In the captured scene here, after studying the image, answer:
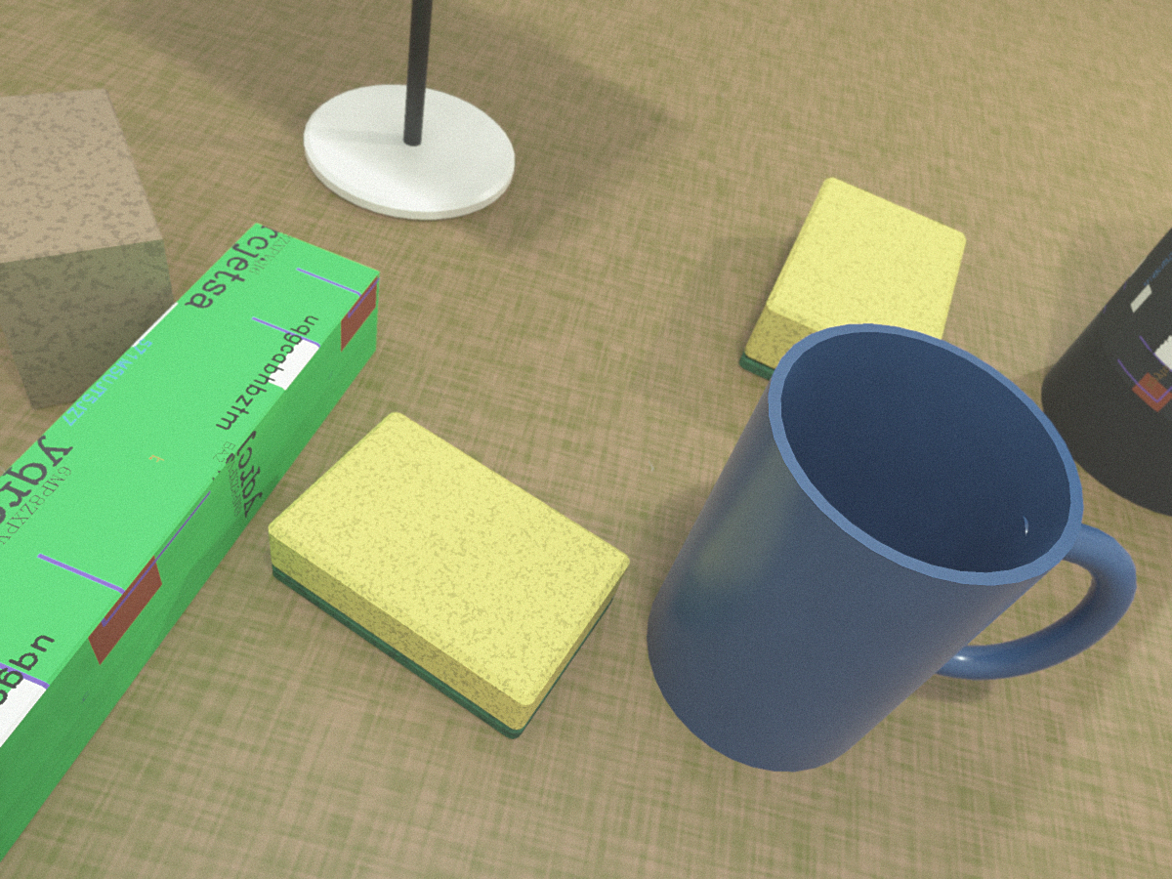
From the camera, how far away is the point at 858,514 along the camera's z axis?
0.931 feet

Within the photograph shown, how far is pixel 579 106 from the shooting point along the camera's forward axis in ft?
1.534

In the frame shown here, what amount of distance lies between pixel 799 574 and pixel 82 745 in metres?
0.181

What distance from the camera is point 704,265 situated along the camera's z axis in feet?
1.342

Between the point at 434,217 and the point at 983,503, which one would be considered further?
the point at 434,217

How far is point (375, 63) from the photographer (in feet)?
1.491

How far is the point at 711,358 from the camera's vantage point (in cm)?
37.3

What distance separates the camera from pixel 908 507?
26.9cm

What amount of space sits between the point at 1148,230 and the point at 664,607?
0.399 meters

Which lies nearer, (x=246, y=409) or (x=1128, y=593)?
(x=1128, y=593)

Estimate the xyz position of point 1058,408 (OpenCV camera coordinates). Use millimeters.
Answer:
(193, -13, 385)

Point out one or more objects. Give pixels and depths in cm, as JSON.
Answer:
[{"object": "sponge", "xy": [857, 273], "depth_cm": 36.9}]

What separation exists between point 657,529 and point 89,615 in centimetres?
17.0

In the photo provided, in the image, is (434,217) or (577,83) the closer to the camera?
(434,217)

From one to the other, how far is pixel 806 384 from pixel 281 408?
14.9 cm

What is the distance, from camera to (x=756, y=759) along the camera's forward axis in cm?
26.5

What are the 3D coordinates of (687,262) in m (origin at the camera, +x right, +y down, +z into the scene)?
(0.044, -0.077, 0.408)

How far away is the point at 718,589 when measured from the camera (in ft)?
0.772
